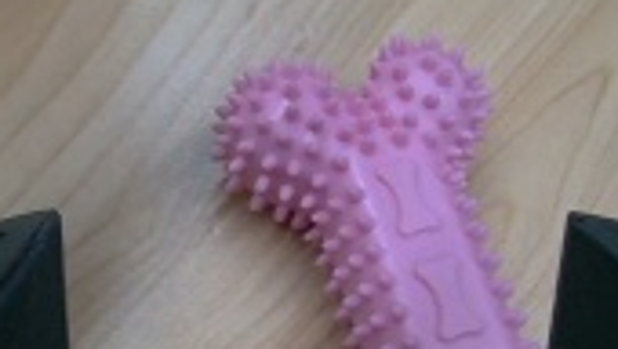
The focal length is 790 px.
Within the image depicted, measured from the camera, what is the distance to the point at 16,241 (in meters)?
0.089

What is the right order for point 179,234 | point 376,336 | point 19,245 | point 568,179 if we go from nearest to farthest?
point 19,245, point 376,336, point 179,234, point 568,179

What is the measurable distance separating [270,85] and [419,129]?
0.030m

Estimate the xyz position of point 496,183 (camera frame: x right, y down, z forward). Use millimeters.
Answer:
(43, 2, 187)

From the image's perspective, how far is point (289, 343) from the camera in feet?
0.530

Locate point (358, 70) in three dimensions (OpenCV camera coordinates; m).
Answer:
(0.011, -0.025, 0.195)

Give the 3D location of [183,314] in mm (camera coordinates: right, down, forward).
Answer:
(-26, 29, 161)

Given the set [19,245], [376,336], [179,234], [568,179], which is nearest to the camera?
[19,245]

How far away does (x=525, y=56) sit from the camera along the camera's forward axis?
205mm

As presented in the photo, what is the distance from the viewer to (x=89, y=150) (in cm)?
17.4

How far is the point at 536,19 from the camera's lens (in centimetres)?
21.1

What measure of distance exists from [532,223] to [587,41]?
0.056 m

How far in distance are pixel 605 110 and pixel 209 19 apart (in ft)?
0.326

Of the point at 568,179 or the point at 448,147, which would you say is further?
the point at 568,179

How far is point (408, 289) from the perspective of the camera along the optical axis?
142 mm

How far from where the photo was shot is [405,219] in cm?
14.8

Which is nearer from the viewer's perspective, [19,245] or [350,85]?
[19,245]

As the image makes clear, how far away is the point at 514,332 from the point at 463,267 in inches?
0.56

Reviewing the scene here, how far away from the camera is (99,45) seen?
0.616ft

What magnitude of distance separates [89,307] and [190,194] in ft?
0.110

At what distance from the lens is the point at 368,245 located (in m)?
0.145

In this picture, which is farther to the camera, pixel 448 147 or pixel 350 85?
pixel 350 85
